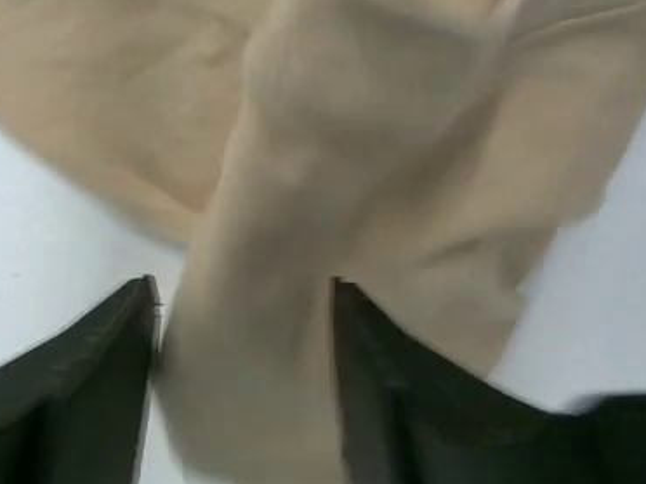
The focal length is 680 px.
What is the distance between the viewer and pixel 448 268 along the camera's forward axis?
30.3cm

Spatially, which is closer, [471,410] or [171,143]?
[471,410]

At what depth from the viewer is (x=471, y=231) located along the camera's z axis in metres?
0.297

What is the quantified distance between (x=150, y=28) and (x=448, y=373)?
1.037ft

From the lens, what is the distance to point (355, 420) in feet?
0.379

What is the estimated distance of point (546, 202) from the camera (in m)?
0.314

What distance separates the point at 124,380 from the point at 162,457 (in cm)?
26.9

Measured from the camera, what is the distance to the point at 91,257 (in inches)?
14.57

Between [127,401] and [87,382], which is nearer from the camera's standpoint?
[87,382]

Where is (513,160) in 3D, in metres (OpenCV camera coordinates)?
(0.083, -0.036, 0.304)

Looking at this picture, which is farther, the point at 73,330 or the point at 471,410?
the point at 73,330

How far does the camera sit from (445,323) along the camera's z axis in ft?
1.037

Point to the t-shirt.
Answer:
(370,92)

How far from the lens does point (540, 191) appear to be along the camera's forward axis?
311 millimetres

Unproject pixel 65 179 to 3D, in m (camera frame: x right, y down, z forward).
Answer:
(-0.145, -0.035, 0.371)

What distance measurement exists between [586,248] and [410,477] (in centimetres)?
28.7

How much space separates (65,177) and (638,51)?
297 millimetres

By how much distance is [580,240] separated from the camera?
334 millimetres
